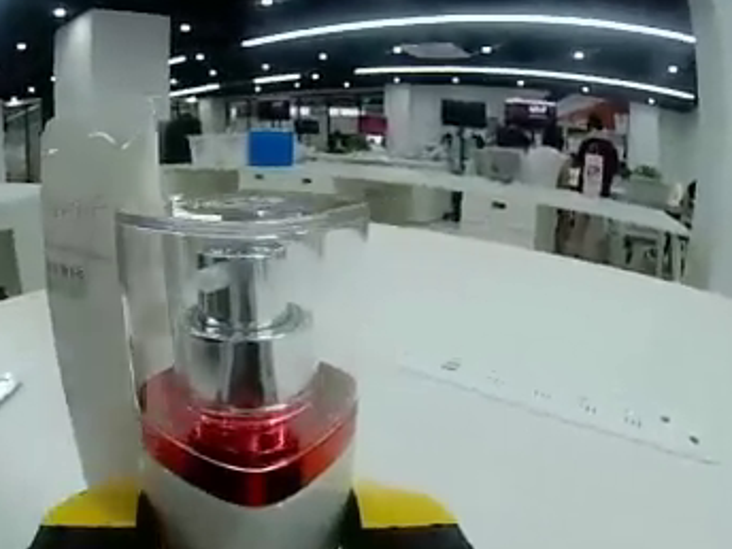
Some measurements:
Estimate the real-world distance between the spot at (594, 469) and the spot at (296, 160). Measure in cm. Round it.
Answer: About 318 cm.
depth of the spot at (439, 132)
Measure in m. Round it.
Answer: Roughly 5.56 m.
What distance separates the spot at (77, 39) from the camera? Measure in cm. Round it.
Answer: I'd say 364 cm.
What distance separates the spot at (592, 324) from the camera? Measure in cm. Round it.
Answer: 51 cm.
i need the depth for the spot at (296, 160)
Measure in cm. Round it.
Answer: The camera is 321 cm from the spot at (296, 160).
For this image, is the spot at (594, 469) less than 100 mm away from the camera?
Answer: Nope
